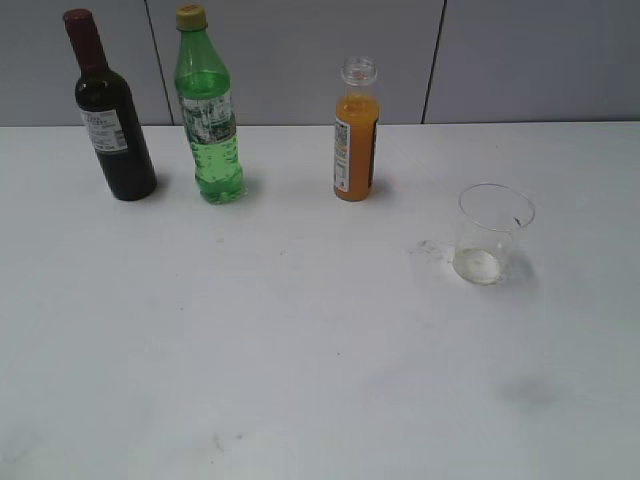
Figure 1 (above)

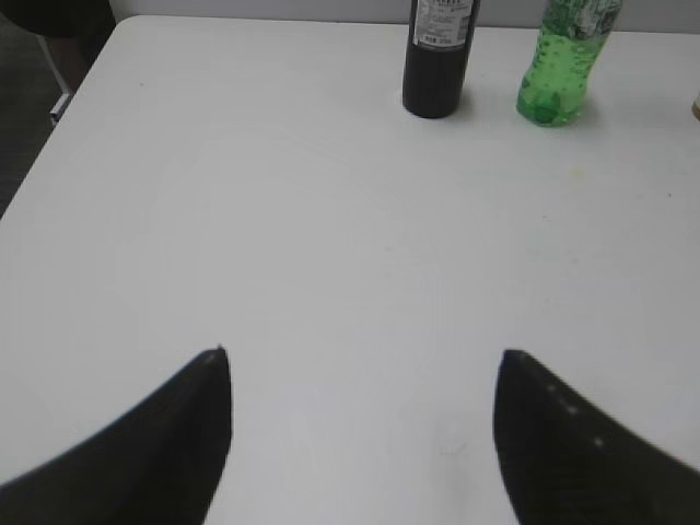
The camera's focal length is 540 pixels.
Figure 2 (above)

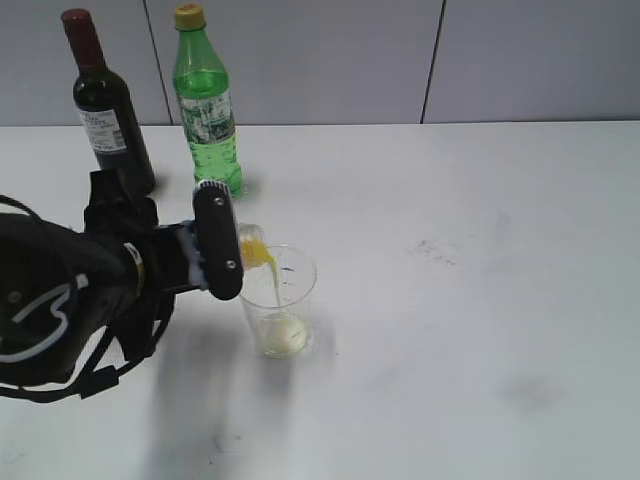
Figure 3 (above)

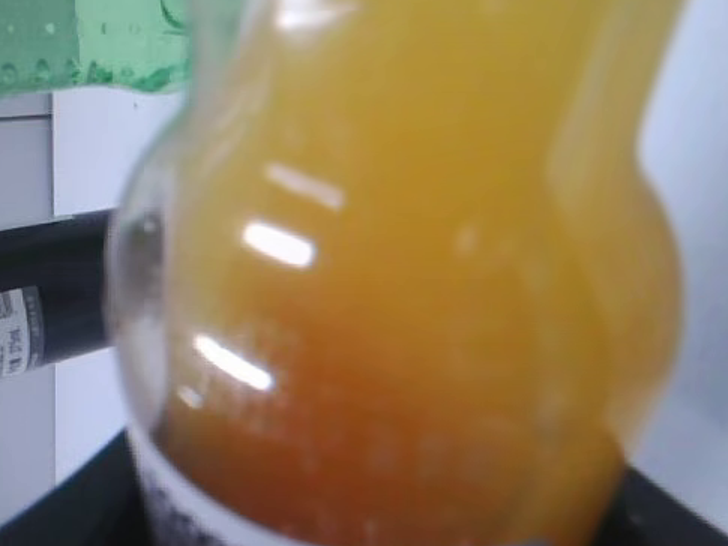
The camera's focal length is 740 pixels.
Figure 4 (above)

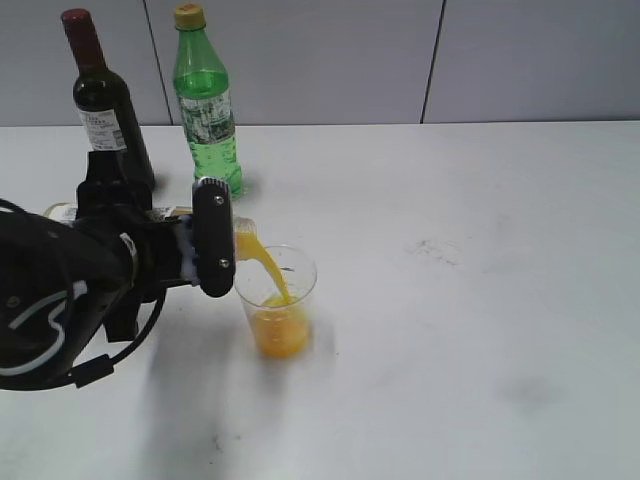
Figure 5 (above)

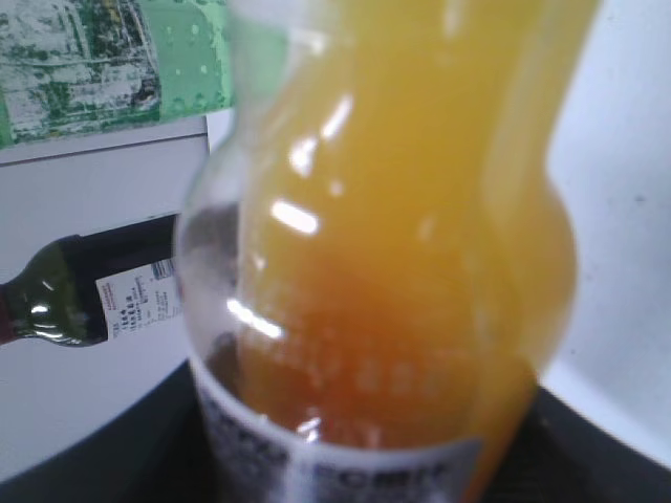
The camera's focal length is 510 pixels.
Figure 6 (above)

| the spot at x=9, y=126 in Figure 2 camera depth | 167cm |
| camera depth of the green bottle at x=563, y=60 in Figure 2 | 48cm |
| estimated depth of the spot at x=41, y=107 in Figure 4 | 42cm |
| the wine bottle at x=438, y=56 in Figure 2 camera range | 48cm |
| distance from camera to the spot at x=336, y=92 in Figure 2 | 56cm |
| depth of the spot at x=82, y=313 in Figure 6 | 26cm |
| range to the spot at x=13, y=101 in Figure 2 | 175cm |
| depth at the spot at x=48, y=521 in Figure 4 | 8cm |
